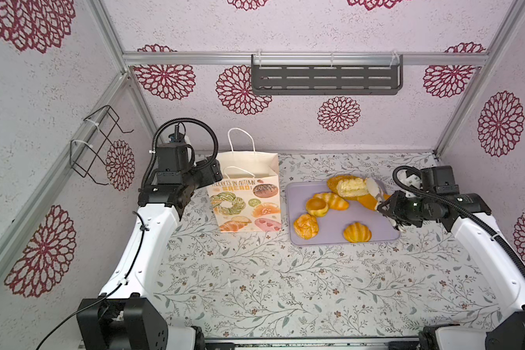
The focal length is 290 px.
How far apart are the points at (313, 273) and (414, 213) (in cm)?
37.8
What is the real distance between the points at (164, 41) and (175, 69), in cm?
9.5
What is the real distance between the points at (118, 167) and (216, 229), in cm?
38.5
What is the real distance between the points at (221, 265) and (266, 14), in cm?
77.7
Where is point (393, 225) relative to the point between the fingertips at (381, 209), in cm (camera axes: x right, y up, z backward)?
0.7, -3.2, 8.0
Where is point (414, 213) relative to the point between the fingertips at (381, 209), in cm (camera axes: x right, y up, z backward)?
3.6, 0.6, 13.4
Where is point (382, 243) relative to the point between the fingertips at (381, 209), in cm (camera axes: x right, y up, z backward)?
5.0, -12.6, -14.9
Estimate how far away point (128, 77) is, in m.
0.96
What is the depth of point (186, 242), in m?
0.98
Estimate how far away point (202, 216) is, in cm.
104.0
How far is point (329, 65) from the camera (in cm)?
94.9
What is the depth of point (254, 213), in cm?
91.7
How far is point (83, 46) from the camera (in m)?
0.79
